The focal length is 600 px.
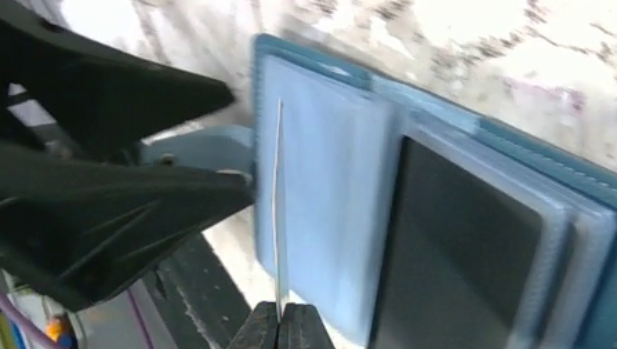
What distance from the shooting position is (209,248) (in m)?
0.35

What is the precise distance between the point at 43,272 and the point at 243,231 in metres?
0.11

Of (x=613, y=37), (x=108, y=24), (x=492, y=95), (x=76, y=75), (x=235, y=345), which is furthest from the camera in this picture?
(x=108, y=24)

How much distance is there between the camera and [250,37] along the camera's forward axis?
0.849 feet

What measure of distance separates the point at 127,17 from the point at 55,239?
0.21 m

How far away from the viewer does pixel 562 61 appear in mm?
140

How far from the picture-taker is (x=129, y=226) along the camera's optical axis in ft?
0.74

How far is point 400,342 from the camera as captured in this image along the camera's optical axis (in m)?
0.19

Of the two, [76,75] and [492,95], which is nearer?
[492,95]

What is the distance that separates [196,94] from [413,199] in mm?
131

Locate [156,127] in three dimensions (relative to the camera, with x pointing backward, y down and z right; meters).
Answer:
(-0.274, -0.021, -0.068)

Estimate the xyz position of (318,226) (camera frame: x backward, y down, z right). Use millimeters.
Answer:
(-217, 19, 3)

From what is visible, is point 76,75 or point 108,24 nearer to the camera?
point 76,75

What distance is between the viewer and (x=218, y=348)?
0.37 m

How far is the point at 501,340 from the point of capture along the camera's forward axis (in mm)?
150

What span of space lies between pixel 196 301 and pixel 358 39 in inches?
9.32

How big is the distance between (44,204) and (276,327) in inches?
4.83

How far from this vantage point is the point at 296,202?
226mm

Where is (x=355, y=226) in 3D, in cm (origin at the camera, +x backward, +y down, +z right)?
(-19.7, 1.8, 1.5)

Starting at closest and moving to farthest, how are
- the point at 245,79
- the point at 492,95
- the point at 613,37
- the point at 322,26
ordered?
the point at 613,37 → the point at 492,95 → the point at 322,26 → the point at 245,79

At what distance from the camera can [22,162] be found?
0.19 meters

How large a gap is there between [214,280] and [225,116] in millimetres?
109
